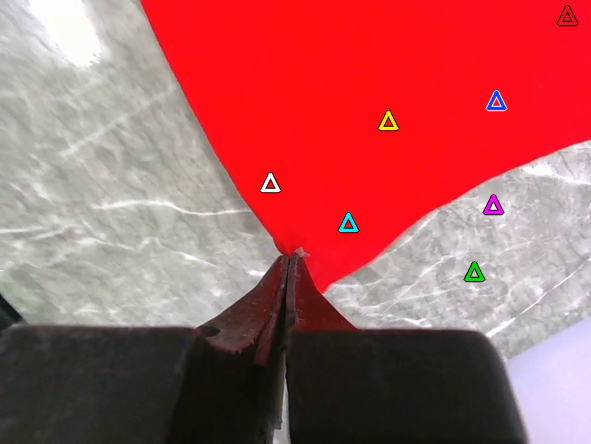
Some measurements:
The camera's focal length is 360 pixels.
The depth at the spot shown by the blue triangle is 240 millimetres.
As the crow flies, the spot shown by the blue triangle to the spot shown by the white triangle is 159 millimetres.
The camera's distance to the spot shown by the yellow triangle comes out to 230 millimetres.
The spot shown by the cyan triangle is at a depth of 249 millimetres.
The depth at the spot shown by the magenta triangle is 268 millimetres.
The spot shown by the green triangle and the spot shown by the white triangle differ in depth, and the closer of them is the spot shown by the white triangle.
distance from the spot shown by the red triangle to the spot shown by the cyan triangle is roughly 193 millimetres
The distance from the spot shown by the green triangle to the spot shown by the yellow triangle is 142 millimetres.
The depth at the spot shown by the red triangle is 232 millimetres.
